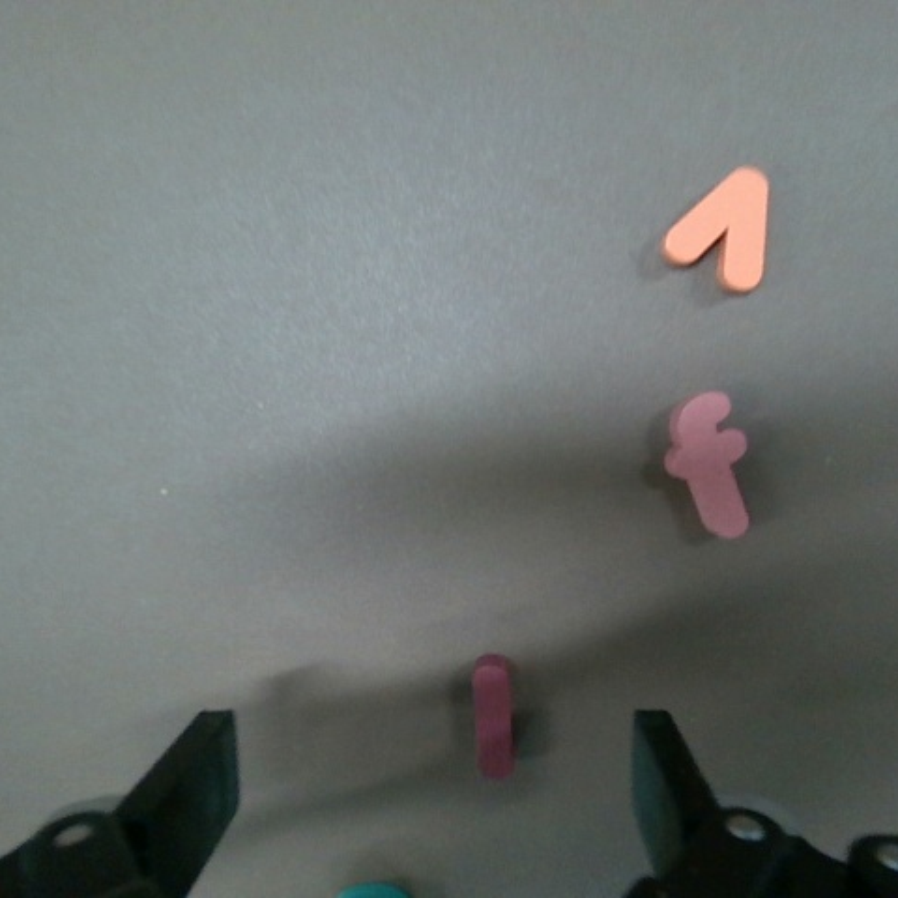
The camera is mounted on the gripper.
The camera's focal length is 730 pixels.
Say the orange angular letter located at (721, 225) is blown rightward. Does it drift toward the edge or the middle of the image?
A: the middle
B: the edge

B: the edge

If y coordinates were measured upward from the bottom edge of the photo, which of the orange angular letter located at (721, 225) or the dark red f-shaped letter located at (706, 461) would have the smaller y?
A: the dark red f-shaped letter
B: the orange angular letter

A: the dark red f-shaped letter

